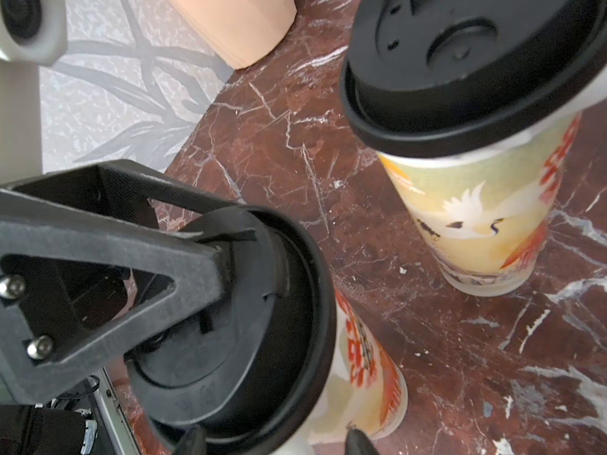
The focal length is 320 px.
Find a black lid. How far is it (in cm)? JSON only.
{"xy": [231, 373], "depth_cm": 9.3}
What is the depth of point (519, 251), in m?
0.173
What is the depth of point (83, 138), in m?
0.566
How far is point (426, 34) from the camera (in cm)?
10.7
